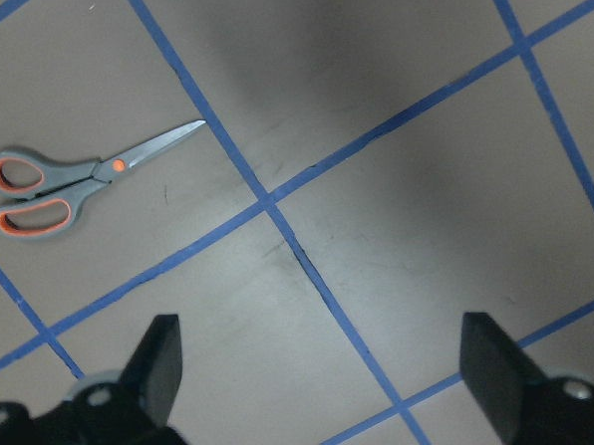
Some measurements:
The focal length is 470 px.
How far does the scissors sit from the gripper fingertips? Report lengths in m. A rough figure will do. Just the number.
0.31
